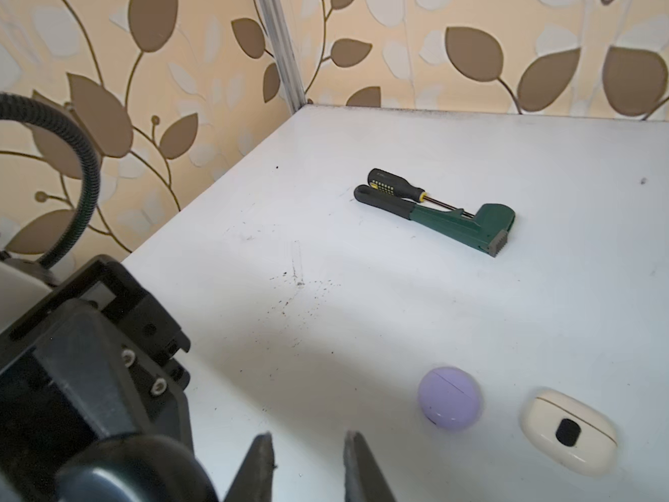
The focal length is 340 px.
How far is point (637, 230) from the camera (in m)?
0.360
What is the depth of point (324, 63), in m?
0.774
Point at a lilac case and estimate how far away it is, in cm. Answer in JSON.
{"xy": [449, 398], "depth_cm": 30.2}
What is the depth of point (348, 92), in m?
0.782
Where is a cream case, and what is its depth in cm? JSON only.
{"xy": [567, 431], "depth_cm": 24.7}
